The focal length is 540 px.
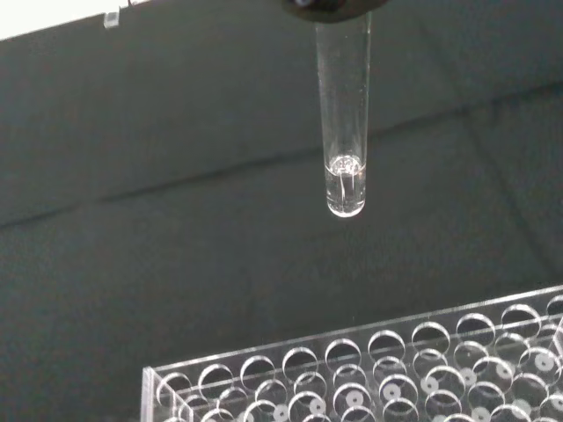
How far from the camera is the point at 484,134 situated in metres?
0.467

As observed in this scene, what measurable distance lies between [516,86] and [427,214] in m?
0.166

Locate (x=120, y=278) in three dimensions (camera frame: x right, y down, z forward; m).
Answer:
(-0.135, 0.055, 0.449)

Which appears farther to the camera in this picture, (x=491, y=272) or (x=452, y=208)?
(x=452, y=208)

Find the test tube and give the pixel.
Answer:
[344, 123]

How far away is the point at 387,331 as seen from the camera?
0.351m

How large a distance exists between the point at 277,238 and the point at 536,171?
0.213 meters

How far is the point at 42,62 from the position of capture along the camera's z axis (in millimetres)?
685

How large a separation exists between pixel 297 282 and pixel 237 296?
0.048m

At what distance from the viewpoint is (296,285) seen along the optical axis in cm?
41.1

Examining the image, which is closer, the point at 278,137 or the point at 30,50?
the point at 278,137

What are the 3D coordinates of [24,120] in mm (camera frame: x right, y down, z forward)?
(-295, -103, 616)

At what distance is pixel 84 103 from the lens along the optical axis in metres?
0.613

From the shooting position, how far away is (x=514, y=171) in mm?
436

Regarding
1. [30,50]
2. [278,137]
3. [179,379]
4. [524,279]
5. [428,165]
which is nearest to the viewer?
[179,379]

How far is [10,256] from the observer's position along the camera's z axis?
0.490 metres

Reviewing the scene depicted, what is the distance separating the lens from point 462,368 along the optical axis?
1.123 ft

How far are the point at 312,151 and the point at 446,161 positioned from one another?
0.387 feet
